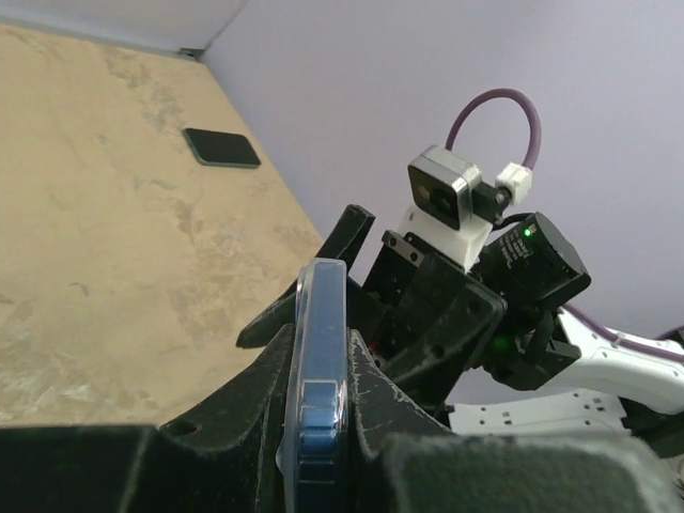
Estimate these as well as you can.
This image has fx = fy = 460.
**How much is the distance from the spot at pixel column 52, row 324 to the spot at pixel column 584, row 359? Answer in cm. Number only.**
48.6

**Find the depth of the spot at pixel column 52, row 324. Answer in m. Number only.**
0.430

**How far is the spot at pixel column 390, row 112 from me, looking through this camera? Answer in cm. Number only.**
80.2

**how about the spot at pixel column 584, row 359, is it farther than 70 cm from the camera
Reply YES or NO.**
NO

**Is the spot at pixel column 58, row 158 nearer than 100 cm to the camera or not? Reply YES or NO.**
YES

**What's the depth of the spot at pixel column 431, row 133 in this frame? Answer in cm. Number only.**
78.0

